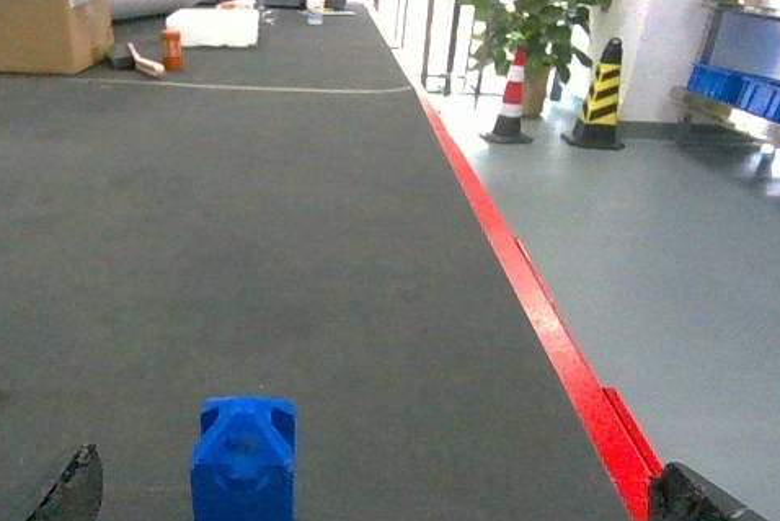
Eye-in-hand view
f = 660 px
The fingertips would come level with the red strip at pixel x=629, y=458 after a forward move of 23 centimetres.
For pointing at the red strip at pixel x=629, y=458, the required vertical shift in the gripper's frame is down.
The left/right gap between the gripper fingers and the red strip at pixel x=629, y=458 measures 19 centimetres right.
